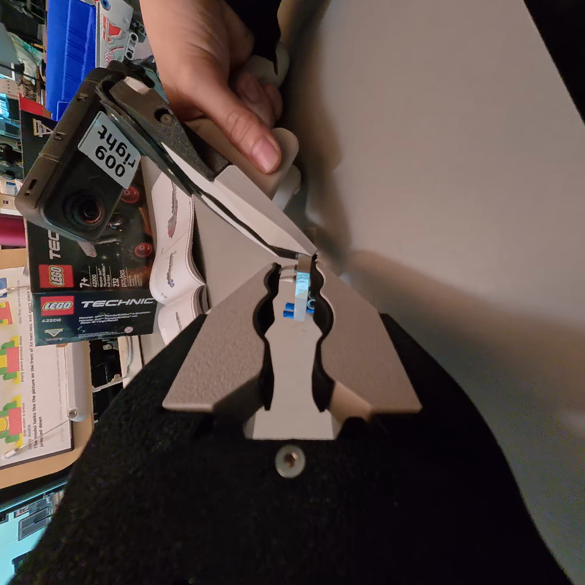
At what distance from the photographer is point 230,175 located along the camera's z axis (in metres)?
0.127

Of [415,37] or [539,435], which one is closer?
[539,435]

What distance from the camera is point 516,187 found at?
0.330ft

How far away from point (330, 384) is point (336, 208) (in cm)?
12.2

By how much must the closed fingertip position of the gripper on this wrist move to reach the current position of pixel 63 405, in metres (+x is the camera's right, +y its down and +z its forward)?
(-0.339, 0.182, 0.211)

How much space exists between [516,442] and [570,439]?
17 mm

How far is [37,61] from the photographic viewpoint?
279.4 centimetres

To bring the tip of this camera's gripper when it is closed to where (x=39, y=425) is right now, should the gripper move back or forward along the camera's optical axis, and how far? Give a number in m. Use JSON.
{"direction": "forward", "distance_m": 0.201}

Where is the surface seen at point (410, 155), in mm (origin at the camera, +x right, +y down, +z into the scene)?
(61, -71, 128)

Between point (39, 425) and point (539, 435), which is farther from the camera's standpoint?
point (39, 425)

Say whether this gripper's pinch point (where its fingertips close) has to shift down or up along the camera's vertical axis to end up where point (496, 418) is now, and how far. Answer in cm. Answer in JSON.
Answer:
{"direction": "down", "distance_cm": 7.0}

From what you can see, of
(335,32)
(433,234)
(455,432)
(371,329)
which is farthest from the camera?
(335,32)

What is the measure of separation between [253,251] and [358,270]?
0.349 ft

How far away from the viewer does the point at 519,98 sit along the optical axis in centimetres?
9.9

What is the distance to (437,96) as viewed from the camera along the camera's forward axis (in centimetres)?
11.9

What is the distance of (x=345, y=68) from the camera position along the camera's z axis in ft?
0.497

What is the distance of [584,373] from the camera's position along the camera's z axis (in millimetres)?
90

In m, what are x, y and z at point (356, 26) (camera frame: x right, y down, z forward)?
(0.038, -0.157, 0.145)

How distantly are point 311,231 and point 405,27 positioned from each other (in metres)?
0.114

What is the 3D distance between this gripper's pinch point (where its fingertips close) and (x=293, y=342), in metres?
0.066

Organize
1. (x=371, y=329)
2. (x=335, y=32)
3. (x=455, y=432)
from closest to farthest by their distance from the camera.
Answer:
(x=455, y=432) → (x=371, y=329) → (x=335, y=32)

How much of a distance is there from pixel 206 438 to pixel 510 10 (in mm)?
190

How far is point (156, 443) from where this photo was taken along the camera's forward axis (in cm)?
5.6

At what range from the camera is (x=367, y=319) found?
9.3 cm

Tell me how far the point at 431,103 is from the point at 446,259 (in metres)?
0.077

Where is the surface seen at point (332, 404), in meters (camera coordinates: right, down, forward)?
(0.012, 0.033, 0.071)

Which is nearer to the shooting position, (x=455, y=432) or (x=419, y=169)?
(x=455, y=432)
